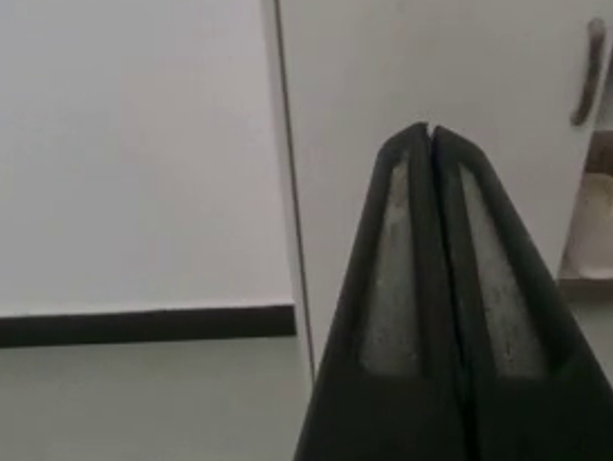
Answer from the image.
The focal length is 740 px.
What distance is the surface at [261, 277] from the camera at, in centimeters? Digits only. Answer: 94.1
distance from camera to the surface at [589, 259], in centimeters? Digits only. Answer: 67.2
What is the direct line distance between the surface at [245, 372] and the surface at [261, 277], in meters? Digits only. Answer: 0.130
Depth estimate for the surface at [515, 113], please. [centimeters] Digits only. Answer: 46.5
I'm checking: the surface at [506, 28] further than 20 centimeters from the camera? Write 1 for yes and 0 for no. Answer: 1
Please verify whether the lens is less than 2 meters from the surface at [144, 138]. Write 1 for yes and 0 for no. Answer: 1
